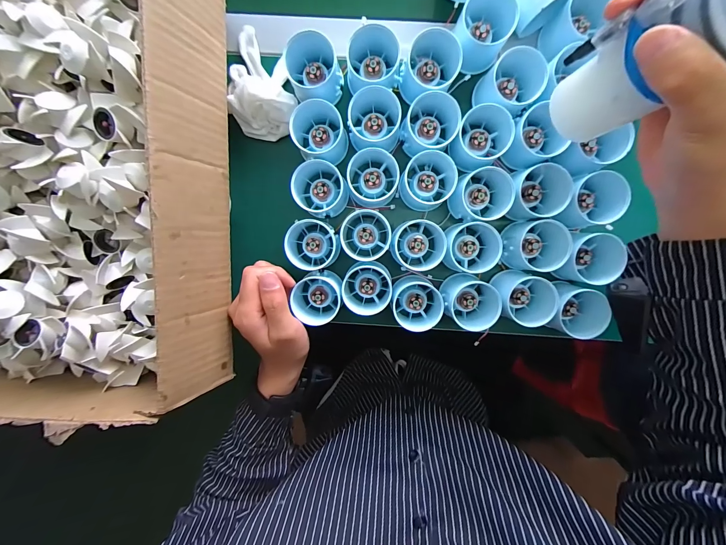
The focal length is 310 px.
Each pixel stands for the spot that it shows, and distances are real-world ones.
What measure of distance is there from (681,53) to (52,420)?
51.3cm

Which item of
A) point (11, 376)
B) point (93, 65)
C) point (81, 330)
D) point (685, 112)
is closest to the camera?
point (685, 112)

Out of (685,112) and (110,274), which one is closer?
(685,112)

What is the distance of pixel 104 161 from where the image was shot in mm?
255

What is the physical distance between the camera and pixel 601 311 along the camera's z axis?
0.33m

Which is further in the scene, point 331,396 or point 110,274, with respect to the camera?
point 331,396

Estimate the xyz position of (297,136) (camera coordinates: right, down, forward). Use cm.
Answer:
(-7.1, -14.7, 33.4)

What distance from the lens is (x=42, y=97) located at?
237mm

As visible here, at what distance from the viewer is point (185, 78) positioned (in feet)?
0.83

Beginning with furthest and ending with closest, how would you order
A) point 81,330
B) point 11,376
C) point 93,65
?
point 11,376 > point 81,330 > point 93,65

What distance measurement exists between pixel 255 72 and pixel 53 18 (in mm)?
159

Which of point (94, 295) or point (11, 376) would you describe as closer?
point (94, 295)

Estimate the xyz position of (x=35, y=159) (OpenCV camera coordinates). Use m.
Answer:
(-0.261, -0.090, 0.245)

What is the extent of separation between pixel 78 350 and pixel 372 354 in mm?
397

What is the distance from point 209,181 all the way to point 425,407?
0.46 m

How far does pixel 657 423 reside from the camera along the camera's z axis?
295mm

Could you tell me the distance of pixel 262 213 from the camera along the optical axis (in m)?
0.41

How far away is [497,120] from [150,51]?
311 mm

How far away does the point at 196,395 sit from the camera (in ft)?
0.96

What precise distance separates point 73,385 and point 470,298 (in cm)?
43.0

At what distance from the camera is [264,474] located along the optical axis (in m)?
0.38

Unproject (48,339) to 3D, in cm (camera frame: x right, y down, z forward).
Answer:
(-27.6, 5.9, 27.0)

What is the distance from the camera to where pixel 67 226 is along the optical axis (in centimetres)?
27.4
